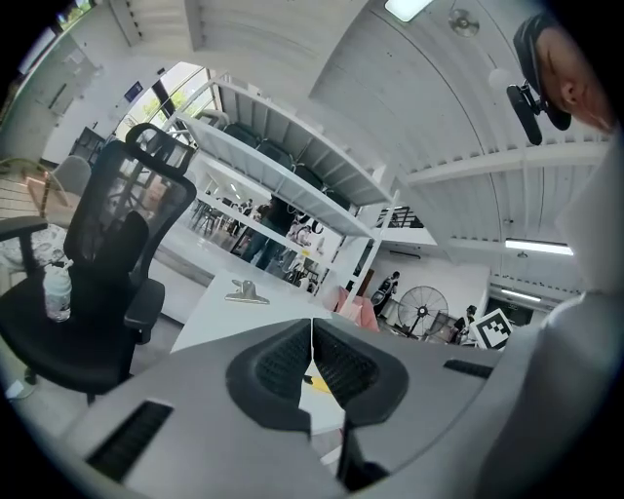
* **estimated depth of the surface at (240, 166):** 1.26 m
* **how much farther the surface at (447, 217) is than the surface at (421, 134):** 1.09 m
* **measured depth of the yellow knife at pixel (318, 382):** 0.24 m
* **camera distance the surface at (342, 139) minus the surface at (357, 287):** 0.50 m
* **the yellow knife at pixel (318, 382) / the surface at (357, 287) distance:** 1.13 m
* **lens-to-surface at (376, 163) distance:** 1.98 m
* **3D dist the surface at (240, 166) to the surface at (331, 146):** 0.89 m
